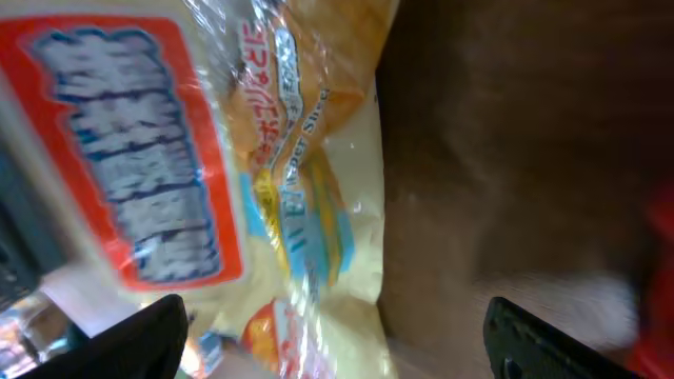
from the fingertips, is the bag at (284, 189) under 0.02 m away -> no
